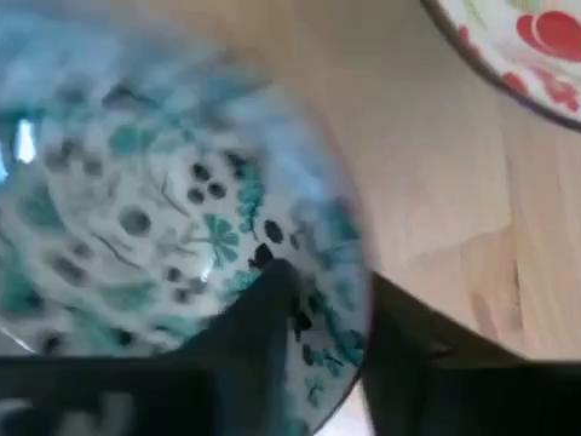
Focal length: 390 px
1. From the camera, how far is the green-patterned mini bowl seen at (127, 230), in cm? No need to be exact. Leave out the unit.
12
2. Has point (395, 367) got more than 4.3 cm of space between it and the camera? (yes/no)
Yes.
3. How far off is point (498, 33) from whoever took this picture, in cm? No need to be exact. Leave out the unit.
8
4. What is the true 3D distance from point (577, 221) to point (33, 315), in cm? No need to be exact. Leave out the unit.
17
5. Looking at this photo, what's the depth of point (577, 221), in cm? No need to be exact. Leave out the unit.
12
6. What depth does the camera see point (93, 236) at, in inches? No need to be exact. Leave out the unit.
5
